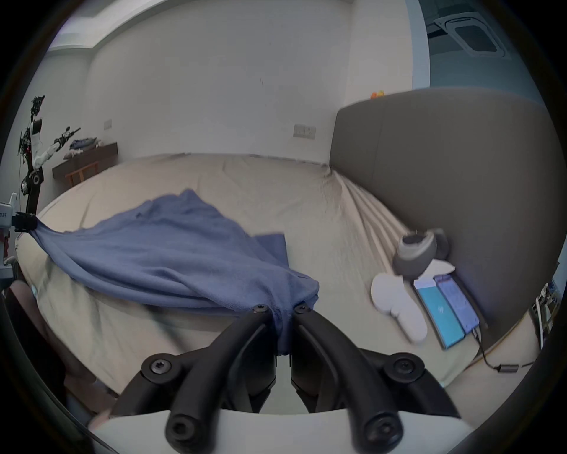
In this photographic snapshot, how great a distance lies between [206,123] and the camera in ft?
3.759

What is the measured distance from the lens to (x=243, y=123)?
117.5 cm

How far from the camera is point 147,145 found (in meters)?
1.173

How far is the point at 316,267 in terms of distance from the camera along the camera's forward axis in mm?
294

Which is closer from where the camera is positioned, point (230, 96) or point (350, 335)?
point (350, 335)

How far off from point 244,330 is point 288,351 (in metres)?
0.038

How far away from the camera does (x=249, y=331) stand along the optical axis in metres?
0.070

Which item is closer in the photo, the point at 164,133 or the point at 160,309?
the point at 160,309

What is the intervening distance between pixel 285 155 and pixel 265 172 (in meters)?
0.595

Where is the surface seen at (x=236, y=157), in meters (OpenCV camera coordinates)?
(-0.347, -0.514, 1.138)

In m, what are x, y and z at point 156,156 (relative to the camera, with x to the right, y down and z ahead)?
(-1.132, -0.632, 1.136)

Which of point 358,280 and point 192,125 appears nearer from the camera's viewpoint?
point 358,280

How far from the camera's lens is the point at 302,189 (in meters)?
0.668

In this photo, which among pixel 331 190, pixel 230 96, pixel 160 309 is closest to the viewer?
pixel 160 309

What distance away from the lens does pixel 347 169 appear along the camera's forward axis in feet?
3.413

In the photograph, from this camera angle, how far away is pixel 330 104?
1.088m

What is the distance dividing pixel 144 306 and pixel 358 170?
105.4 centimetres

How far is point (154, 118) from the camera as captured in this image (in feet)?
3.427

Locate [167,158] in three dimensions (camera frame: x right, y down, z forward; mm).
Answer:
(-916, -540, 1046)

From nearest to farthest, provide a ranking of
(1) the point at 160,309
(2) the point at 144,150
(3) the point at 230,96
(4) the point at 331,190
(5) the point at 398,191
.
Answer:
1. (1) the point at 160,309
2. (5) the point at 398,191
3. (4) the point at 331,190
4. (3) the point at 230,96
5. (2) the point at 144,150

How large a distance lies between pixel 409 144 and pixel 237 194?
0.653 meters

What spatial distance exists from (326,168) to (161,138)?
152.6 centimetres

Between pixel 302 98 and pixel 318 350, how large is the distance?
58.47 inches
